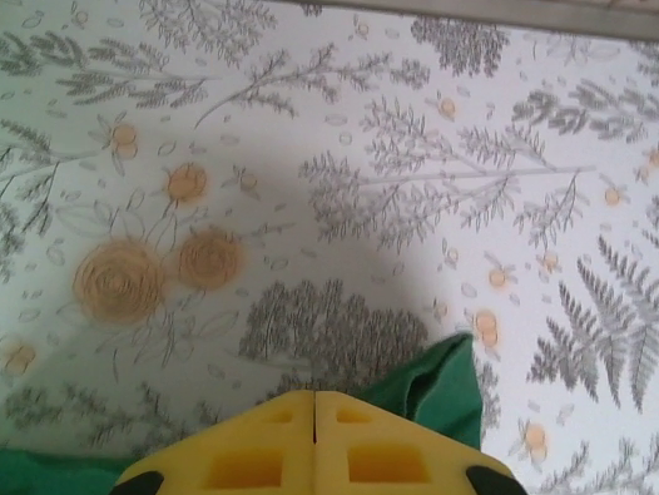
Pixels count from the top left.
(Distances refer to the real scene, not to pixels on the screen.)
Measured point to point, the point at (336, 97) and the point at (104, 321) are 16.0cm apart.
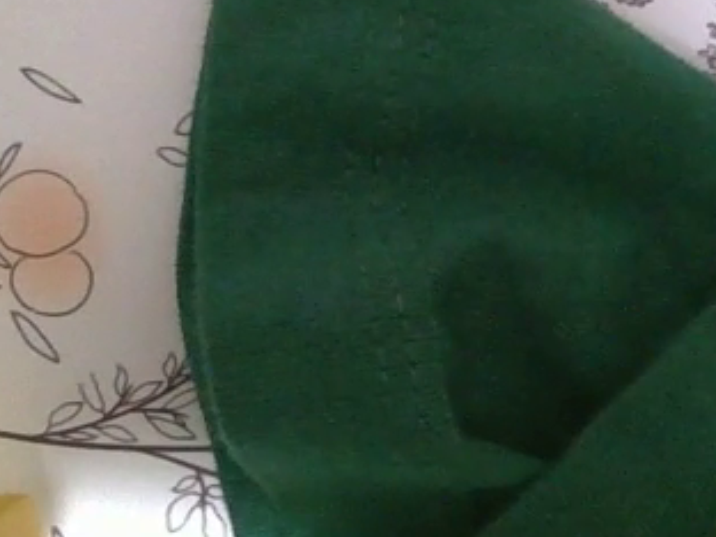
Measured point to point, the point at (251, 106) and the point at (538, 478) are 5.2cm apart.
